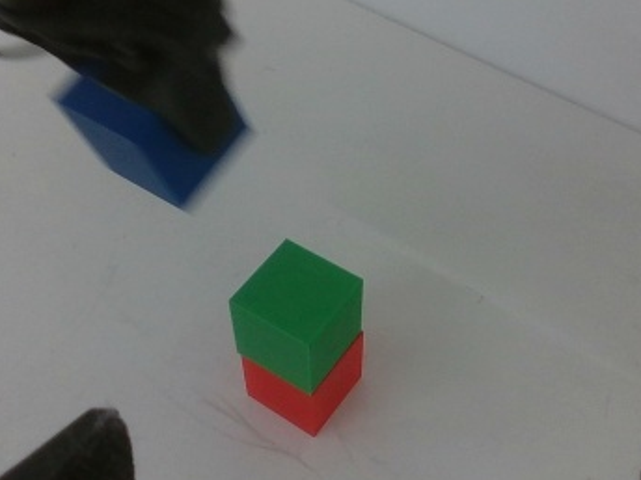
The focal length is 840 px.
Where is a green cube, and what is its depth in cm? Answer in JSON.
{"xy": [299, 300], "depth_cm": 42.6}
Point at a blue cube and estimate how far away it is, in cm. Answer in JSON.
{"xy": [146, 153], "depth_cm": 32.2}
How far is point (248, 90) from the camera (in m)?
0.677
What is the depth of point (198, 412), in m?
0.493
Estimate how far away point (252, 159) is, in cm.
62.8
